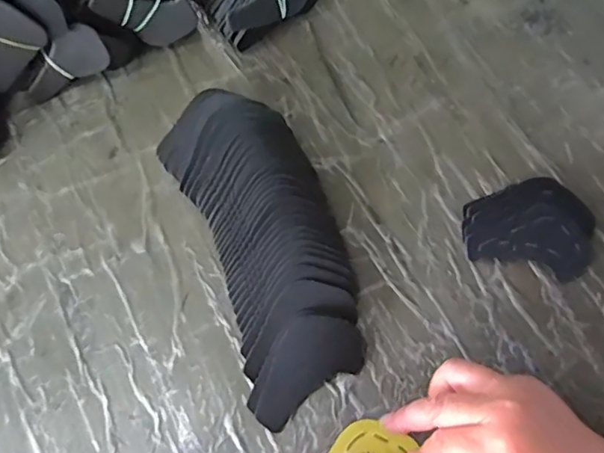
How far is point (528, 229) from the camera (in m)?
0.409
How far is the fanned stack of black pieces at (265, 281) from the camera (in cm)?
40.9
